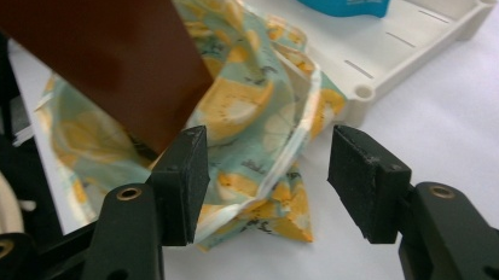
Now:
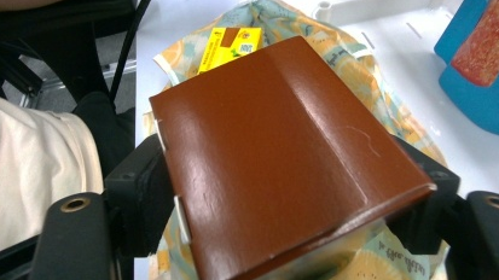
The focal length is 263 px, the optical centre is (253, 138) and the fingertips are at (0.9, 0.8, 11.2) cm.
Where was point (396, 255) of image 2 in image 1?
[262, 81]
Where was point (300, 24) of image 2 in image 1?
out of view
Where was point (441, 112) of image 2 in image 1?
[304, 16]
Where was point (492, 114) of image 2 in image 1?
[334, 0]
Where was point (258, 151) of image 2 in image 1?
out of view
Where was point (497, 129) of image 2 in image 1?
[344, 11]
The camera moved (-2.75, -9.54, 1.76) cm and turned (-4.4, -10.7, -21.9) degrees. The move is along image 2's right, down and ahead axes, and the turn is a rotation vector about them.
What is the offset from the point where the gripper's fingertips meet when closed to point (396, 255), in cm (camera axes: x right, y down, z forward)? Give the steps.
Match in image 1: (262, 81)
Lens distortion: small
With the camera's turn undone = (262, 81) rotated by (4.4, 10.7, 21.9) degrees = (337, 75)
Disparity in y = 75 - 255 = -180 px
Pixels from centre = 75 - 138 = -63 px
Depth = (focal length * move down - pixels from centre * move ahead) / disparity = (263 * (-9.54) - (-63) * 1.76) / (-180) = (-2509.02 - (-110.88)) / (-180) = -2398.14 / (-180) = 13.3 cm
Right of the camera = (x - centre x) * depth / focal length = (396 - 253) * 13.3 / 263 = 7.2 cm
Down from the camera = (y - centre y) * depth / focal length = (255 - 138) * 13.3 / 263 = 5.9 cm
Offset = (right, down, depth) - fingertips = (7.2, 5.9, 13.3) - (0.9, 0.8, 11.2) = (6.3, 5.1, 2.1) cm
If I closed now, would that point be between the fingertips? no
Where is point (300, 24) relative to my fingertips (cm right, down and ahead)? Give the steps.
Match in image 1: out of view, so can't triangulate
Estimated depth ~ 24.8 cm
Right of the camera = (x - centre x) * depth / focal length = (300 - 253) * 24.8 / 263 = 4.4 cm
Down from the camera = (y - centre y) * depth / focal length = (24 - 138) * 24.8 / 263 = -10.7 cm
Offset = (right, down, depth) - fingertips = (4.4, -10.7, 24.8) - (0.9, 0.8, 11.2) = (3.5, -11.5, 13.6) cm
If I closed now, would that point be between the fingertips? no
